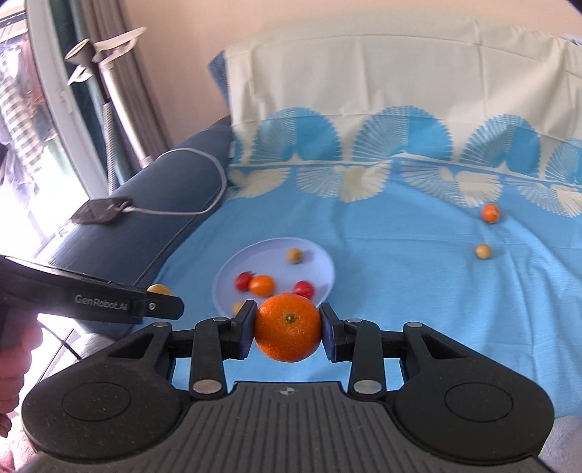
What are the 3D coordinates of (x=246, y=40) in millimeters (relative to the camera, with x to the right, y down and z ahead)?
(-119, -575, 608)

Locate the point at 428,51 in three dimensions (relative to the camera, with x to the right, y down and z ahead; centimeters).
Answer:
(33.3, -46.0, 46.6)

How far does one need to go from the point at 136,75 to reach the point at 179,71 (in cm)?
19.2

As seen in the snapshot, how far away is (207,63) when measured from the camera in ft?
2.639

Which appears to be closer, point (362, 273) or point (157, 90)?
point (362, 273)

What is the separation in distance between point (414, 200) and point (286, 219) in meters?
0.274

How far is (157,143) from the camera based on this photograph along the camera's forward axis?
100.1cm

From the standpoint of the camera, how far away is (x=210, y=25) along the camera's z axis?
27.28 inches

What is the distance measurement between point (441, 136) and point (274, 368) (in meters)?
0.593

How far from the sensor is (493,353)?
0.252 m

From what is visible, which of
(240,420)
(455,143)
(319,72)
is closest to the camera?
(240,420)

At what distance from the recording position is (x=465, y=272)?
366 millimetres

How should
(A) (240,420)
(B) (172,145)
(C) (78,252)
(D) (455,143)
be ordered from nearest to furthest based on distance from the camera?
(A) (240,420) → (C) (78,252) → (D) (455,143) → (B) (172,145)

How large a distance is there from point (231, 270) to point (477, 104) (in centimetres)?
67.1

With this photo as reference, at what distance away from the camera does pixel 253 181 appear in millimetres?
732

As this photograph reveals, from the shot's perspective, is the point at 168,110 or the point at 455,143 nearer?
the point at 455,143

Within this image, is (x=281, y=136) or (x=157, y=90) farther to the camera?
(x=157, y=90)

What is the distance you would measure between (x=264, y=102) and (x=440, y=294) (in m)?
0.626

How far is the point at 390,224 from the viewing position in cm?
49.1

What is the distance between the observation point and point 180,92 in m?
0.915

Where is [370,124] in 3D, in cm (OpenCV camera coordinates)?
(20.2, -29.6, 61.2)

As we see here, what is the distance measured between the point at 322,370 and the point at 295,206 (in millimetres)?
375

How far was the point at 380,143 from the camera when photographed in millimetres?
620
